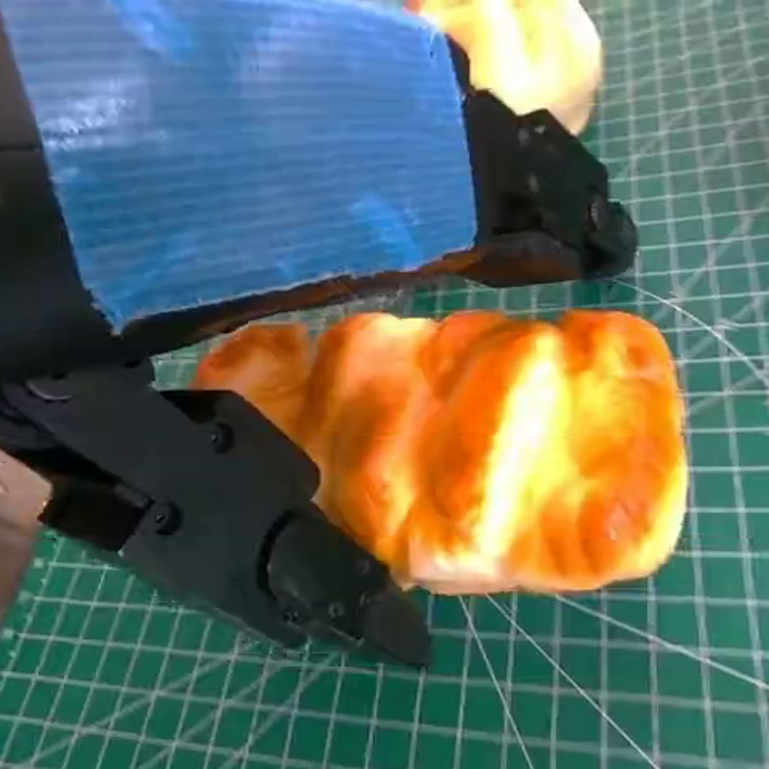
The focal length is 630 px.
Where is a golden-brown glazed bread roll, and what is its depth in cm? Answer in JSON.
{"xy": [497, 452], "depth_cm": 10.9}
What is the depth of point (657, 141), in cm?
20.0
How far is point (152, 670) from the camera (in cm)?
15.7
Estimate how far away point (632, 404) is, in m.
0.114
